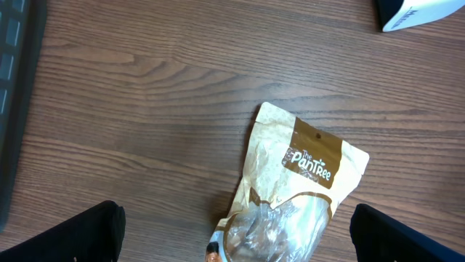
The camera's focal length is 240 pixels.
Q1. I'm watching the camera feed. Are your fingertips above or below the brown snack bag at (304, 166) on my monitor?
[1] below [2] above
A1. 1

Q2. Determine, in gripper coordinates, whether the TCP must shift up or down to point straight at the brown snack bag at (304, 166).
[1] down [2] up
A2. 1

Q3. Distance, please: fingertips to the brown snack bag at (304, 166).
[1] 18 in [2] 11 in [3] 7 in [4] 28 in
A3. 3

